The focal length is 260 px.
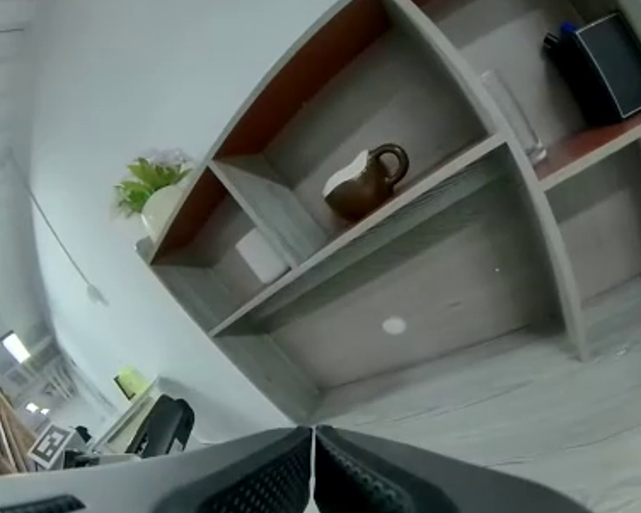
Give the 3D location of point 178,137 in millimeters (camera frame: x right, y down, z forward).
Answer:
(-323, -285, 542)

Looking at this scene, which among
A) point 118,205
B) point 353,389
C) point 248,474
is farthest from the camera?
point 353,389

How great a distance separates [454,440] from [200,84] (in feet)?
2.60

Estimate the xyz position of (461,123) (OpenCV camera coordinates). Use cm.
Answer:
(20.0, -19.8, 33.7)

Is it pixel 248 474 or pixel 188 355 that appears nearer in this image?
pixel 248 474

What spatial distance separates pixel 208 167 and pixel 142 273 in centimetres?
73.7

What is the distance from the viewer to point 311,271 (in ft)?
1.65

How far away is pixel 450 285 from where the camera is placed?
0.44 m

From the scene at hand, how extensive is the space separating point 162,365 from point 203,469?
59.64 inches

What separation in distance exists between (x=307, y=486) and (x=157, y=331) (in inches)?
48.46

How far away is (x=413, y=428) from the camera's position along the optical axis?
36.8 cm

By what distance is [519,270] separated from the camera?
0.38m

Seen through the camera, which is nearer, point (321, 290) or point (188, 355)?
point (321, 290)

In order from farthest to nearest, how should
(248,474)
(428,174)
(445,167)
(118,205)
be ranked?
(118,205) → (428,174) → (445,167) → (248,474)

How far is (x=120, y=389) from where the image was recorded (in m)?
1.09

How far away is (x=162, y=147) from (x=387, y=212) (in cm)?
58.5

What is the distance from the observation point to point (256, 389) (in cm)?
53.9

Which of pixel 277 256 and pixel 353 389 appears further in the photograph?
pixel 353 389

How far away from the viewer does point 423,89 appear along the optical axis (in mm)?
342

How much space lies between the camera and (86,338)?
180.0 cm

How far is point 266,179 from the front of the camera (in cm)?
43.7

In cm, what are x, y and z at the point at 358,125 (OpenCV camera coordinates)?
(6.0, -20.9, 39.7)

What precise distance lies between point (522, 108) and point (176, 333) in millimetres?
1232
